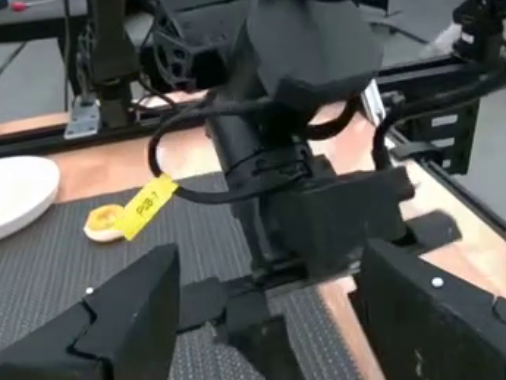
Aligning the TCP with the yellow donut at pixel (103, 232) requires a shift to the left.
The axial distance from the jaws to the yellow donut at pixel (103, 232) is 348 millimetres.
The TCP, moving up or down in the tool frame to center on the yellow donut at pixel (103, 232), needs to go 175 millimetres down.
